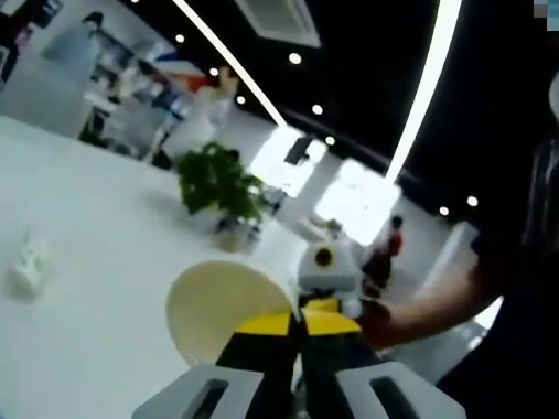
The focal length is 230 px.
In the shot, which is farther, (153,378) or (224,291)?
(153,378)

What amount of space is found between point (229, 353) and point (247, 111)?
636.7 centimetres

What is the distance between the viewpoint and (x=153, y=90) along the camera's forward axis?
405.1 centimetres

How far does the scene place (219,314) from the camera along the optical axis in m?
0.10

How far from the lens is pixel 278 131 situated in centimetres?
554.2

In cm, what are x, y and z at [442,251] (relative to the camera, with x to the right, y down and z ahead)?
(345.5, 91.0, 406.2)

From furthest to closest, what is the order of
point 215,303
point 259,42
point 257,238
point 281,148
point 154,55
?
point 281,148 > point 154,55 > point 259,42 > point 257,238 > point 215,303

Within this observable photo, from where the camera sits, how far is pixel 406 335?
0.28 metres

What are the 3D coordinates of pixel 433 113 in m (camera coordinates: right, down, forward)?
(2.023, -1.283, 2.420)

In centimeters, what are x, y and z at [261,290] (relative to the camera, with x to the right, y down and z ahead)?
(-0.9, 3.8, 10.7)

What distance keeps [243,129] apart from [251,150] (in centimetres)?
67.6

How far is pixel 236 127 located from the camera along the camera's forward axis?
226.44 inches

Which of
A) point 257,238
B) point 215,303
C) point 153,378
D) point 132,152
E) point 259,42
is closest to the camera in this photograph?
point 215,303

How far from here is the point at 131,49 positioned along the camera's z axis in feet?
10.41

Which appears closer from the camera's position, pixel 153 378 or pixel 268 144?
pixel 153 378

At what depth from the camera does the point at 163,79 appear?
13.670 ft

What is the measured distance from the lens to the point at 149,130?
223.5 centimetres

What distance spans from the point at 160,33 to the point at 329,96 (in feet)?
12.67

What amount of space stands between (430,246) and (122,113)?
19.320 feet

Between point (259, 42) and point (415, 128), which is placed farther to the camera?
point (259, 42)

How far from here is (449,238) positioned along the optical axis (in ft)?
13.38

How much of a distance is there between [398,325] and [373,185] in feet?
16.79

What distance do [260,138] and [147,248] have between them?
5.41m
